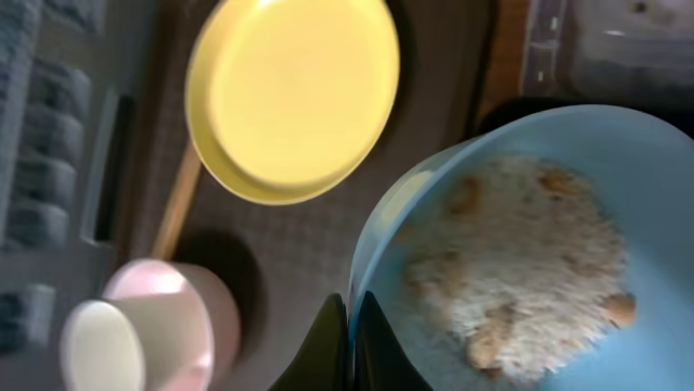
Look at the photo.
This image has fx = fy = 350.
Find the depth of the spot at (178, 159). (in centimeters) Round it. 33
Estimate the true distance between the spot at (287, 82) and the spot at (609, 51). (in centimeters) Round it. 21
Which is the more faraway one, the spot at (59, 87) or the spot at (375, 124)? spot at (59, 87)
